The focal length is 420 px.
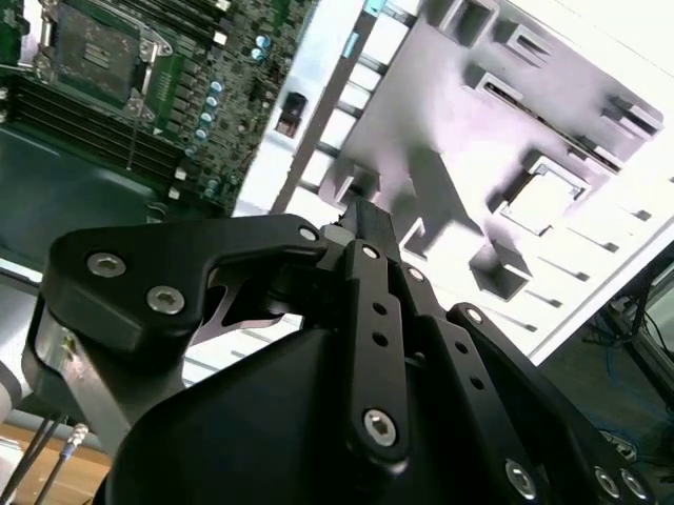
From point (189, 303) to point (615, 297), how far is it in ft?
5.385

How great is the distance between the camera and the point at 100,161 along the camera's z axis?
14.22 inches

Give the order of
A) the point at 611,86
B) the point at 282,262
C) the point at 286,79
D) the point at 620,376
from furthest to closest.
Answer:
the point at 620,376 > the point at 611,86 > the point at 286,79 > the point at 282,262

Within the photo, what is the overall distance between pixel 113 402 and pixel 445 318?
81 mm

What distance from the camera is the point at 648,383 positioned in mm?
1656

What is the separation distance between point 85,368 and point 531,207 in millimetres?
370

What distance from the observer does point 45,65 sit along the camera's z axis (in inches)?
12.51

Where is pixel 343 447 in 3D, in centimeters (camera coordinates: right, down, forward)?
(0.1, 2.8, 5.8)

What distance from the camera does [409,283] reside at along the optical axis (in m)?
0.118

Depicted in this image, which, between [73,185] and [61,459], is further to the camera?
[61,459]

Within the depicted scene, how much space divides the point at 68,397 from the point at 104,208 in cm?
29.1

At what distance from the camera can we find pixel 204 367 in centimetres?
52.0

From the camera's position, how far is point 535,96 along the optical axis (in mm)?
331

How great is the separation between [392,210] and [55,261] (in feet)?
1.112

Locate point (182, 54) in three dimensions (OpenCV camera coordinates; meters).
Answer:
(-0.116, -0.149, 0.315)

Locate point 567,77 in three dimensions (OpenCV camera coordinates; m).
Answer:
(0.181, -0.135, 0.323)

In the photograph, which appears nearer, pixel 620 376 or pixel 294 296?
pixel 294 296

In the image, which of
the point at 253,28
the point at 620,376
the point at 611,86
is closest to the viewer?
the point at 253,28

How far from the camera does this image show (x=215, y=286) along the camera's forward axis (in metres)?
0.095

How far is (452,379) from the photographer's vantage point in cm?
8.2

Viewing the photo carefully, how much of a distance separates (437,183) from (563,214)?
156 mm

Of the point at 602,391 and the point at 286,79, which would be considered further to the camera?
the point at 602,391

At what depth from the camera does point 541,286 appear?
0.436 meters
